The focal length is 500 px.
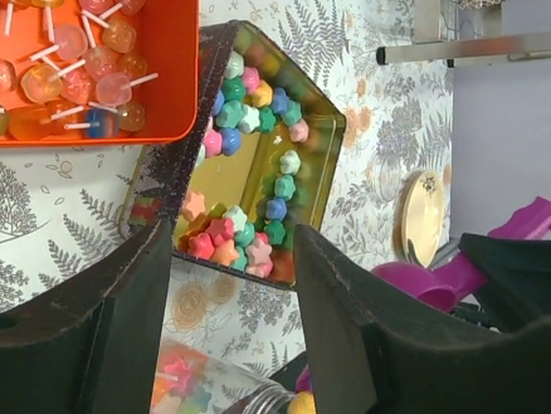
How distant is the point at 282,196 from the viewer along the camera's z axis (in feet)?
1.496

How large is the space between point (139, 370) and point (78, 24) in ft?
0.834

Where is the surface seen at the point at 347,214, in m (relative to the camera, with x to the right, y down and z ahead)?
(0.085, 0.008, 0.601)

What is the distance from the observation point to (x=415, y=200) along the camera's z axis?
0.751m

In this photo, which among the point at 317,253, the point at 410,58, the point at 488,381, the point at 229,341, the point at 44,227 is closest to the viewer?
the point at 488,381

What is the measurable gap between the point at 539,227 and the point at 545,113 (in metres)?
0.551

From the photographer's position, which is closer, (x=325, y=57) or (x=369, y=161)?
(x=325, y=57)

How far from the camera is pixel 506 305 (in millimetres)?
345

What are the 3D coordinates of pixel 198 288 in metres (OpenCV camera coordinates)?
(-0.064, 0.067, 0.406)

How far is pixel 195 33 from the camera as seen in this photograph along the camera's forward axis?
0.292 m

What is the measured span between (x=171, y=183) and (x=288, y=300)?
0.804ft

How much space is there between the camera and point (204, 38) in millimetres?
343

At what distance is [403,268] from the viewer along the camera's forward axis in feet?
1.100

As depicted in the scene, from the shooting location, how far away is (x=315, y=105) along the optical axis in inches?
17.80

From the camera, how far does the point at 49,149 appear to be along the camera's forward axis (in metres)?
0.287

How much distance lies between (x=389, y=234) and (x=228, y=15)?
16.33 inches

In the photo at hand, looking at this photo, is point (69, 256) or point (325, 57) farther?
point (325, 57)

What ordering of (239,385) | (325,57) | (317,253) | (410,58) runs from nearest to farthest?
1. (317,253)
2. (239,385)
3. (325,57)
4. (410,58)

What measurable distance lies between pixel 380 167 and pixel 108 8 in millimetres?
441

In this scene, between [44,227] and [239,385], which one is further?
[239,385]

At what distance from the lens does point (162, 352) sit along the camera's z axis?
363mm

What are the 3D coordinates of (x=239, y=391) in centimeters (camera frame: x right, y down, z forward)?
(-2.3, 11.7, 31.9)
